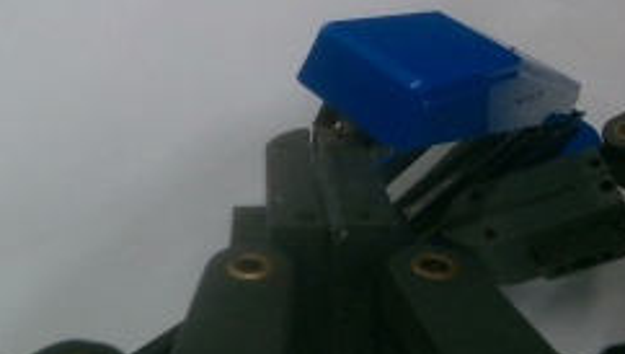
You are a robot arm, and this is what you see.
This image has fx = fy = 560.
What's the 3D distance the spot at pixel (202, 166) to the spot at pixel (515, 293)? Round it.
10 centimeters.
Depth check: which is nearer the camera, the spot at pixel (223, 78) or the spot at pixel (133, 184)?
The spot at pixel (133, 184).
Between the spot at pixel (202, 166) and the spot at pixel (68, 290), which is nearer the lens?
The spot at pixel (68, 290).
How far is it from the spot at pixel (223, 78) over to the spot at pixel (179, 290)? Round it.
9 centimeters.
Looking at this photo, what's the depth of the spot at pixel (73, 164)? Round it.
18 centimeters.
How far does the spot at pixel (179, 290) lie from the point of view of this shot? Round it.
15 centimeters.
